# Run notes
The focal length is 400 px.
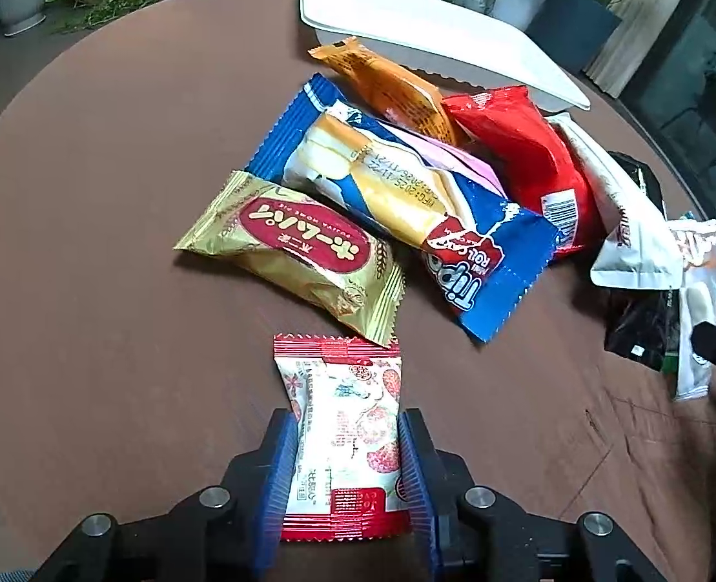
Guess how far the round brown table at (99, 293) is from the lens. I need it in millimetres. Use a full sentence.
From the viewpoint of this photo, the round brown table at (99, 293) is 158 mm away.

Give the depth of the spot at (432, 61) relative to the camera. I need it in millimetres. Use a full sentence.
The estimated depth of the spot at (432, 61) from the camera is 296 mm.

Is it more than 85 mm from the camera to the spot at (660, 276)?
Yes

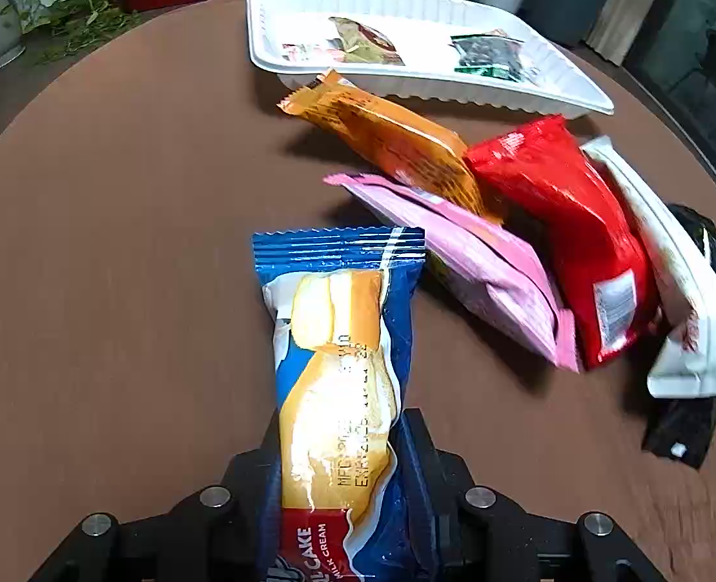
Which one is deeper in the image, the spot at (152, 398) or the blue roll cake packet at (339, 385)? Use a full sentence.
Comparing how far the blue roll cake packet at (339, 385) and the spot at (152, 398) are from the camera, the farther is the spot at (152, 398).

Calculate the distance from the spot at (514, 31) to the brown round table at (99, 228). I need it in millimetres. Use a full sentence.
A string stretched from the spot at (514, 31) to the brown round table at (99, 228) would measure 445 mm.

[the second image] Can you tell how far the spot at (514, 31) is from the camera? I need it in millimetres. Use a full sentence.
The spot at (514, 31) appears at a camera distance of 357 mm.

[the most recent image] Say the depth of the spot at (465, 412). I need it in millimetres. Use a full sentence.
Judging by eye, the spot at (465, 412) is 164 mm from the camera.

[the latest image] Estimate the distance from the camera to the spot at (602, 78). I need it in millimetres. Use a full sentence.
Looking through the camera, the spot at (602, 78) is about 411 mm away.

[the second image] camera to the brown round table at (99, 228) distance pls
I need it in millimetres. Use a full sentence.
The scene depth at the brown round table at (99, 228) is 177 mm.

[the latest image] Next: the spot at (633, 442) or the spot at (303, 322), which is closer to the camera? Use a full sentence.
When the spot at (633, 442) and the spot at (303, 322) are compared by distance to the camera, the closer is the spot at (303, 322).

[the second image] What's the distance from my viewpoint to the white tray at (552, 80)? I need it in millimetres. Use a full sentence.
From the lens, the white tray at (552, 80) is about 317 mm away.

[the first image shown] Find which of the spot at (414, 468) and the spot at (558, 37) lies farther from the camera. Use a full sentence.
Given the spot at (414, 468) and the spot at (558, 37), the farther one from the lens is the spot at (558, 37).

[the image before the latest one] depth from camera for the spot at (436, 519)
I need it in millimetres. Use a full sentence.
The z-distance from the camera to the spot at (436, 519) is 72 mm.

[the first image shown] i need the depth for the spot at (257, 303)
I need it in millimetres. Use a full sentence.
The distance from the camera to the spot at (257, 303) is 174 mm.

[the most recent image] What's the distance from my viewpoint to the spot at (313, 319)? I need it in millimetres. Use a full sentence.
Along the camera's viewing axis, the spot at (313, 319) is 120 mm out.

